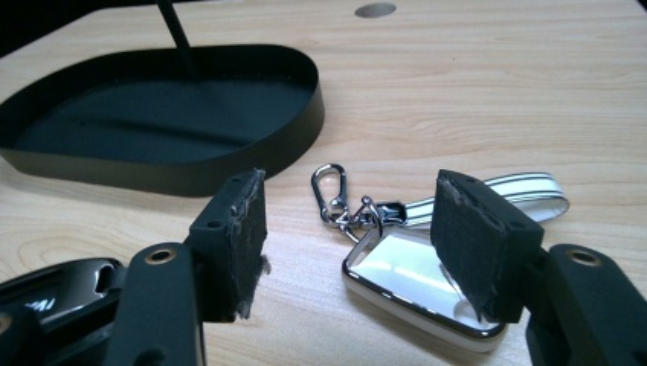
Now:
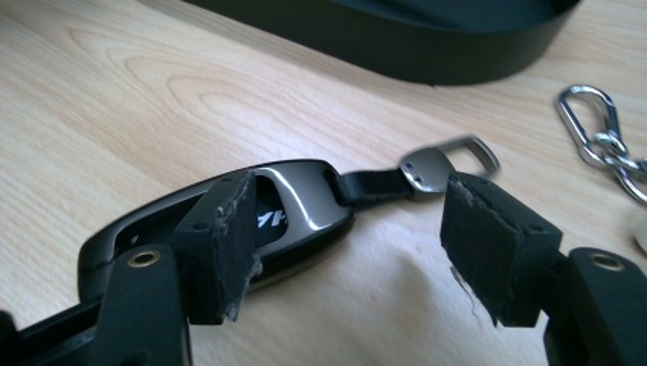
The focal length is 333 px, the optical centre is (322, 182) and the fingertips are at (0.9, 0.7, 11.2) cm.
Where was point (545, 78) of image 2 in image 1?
[310, 164]
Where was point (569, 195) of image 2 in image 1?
[308, 256]
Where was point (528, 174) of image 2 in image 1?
[280, 247]
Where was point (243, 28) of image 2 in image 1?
[88, 187]
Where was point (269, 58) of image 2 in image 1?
[102, 207]
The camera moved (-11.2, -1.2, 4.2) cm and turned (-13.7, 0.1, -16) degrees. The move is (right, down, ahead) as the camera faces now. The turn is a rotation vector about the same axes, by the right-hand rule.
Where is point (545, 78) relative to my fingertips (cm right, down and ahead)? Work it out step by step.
Same point in image 1: (310, 164)
Lens distortion: small
Corrected for the turn = (310, 164) rotated by (13.7, -0.1, 16) degrees = (326, 80)
Parallax in x = 326 - 545 = -219 px
Pixels from centre = 326 - 322 = 4 px
Depth = (focal length × move right - pixels from centre × move ahead) / parallax = (333 × (-11.2) - 4 × 4.2) / (-219) = (-3729.6 - 16.8) / (-219) = -3746.4 / (-219) = 17.1 cm
Right of the camera ≈ 11.6 cm
Down from the camera ≈ -5.4 cm
Offset = (right, down, depth) - fingertips = (11.6, -5.4, 17.1) - (0.9, 0.7, 11.2) = (10.7, -6.1, 5.9) cm
Would closing now pinch that exact spot? no
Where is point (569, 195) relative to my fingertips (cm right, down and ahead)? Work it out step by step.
Same point in image 1: (308, 256)
Lens distortion: small
Corrected for the turn = (308, 256) rotated by (13.7, -0.1, 16) degrees = (299, 170)
Parallax in x = 299 - 569 = -270 px
Pixels from centre = 299 - 322 = -23 px
Depth = (focal length × move right - pixels from centre × move ahead) / parallax = (333 × (-11.2) - (-23) × 4.2) / (-270) = (-3729.6 - (-96.6)) / (-270) = -3633 / (-270) = 13.5 cm
Right of the camera ≈ 10.2 cm
Down from the camera ≈ 0.5 cm
Offset = (right, down, depth) - fingertips = (10.2, 0.5, 13.5) - (0.9, 0.7, 11.2) = (9.3, -0.2, 2.3) cm
Would closing now pinch that exact spot? no
